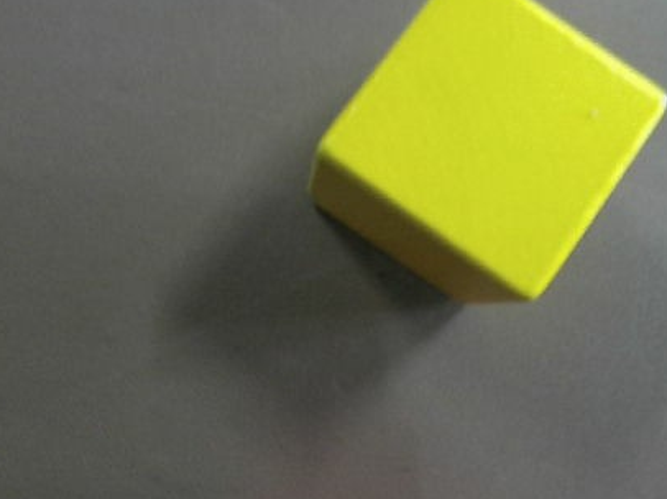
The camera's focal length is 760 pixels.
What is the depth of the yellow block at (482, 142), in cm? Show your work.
True size ≈ 4.8 cm
Edges: (376, 69), (593, 218)
Size in pixels = √((593 − 376)² + (218 − 69)²) = 263 px
Depth = focal length × true size / size in pixels = 760 × 4.8 / 263 = 13.9 cm
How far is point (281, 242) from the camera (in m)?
0.188
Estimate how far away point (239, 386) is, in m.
0.184
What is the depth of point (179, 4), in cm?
19.5
